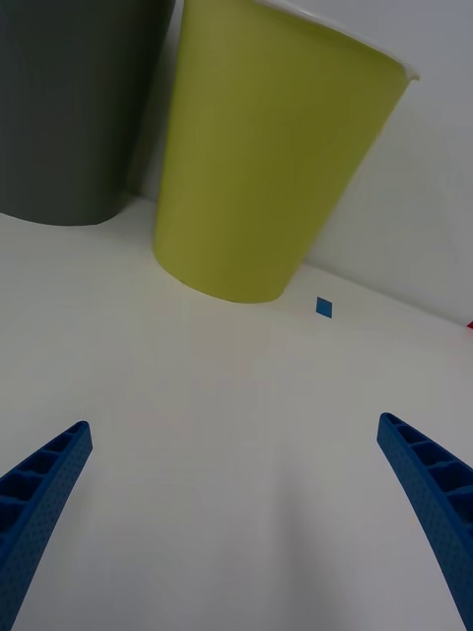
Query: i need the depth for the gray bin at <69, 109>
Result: 323 mm
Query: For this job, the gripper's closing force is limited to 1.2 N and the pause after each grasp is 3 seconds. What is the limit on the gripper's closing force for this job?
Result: The gripper's closing force is limited to 1.2 N.
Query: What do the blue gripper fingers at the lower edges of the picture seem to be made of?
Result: Plastic, possibly 3D-printed
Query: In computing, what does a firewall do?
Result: A firewall monitors network traffic and blocks connections that its rules do not allow.
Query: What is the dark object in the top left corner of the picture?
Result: A dark gray bin or cup-like container
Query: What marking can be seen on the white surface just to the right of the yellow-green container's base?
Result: There is a small blue four-sided mark on the surface there.
